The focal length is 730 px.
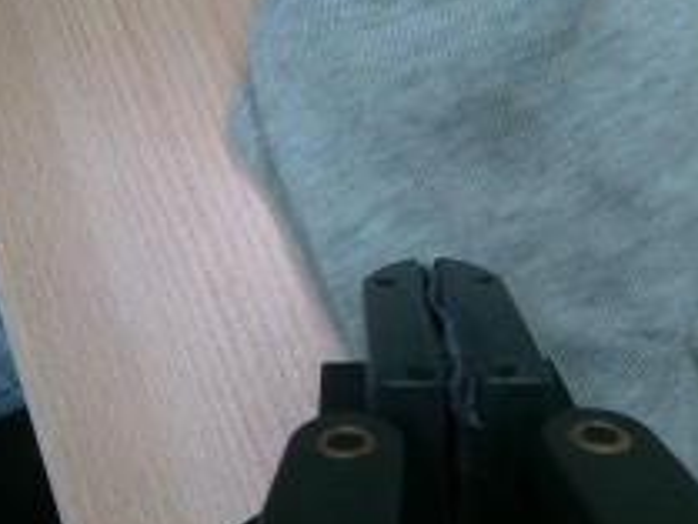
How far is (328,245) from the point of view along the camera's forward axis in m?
0.12

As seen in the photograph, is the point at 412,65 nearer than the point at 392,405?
No

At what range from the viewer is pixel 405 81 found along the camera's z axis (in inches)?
4.76

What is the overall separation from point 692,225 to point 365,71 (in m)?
0.06

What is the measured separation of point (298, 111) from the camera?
0.12 m

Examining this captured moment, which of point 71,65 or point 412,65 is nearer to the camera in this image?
point 412,65

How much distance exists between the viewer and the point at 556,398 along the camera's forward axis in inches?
2.81

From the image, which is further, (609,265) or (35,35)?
(35,35)

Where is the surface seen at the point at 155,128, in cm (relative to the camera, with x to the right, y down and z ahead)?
(-3.5, -2.5, 13.4)

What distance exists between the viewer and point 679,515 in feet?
0.17

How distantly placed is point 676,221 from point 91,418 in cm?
10.0

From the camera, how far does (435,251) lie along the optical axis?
116mm

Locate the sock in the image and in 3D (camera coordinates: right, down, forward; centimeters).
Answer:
(592, 121), at (3.9, -2.2, 11.4)

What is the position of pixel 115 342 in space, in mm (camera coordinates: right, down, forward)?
(-40, 14, 126)

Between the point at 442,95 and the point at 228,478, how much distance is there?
0.07 meters

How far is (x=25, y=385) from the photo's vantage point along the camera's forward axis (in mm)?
128

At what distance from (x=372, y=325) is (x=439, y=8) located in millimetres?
68

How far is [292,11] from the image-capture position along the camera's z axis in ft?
0.42
